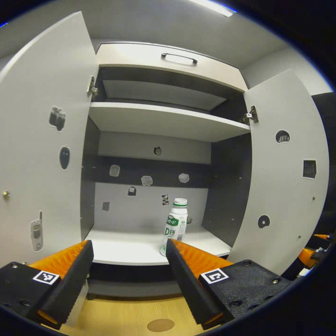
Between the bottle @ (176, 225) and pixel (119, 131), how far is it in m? Approx. 0.447 meters.
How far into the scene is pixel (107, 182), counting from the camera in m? Approx. 0.556 meters.
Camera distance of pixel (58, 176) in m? Approx. 0.184 meters.
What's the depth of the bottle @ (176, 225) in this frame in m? Approx. 0.381 meters.
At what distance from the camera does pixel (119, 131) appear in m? Approx. 0.564 meters.
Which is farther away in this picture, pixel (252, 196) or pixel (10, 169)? Pixel (252, 196).
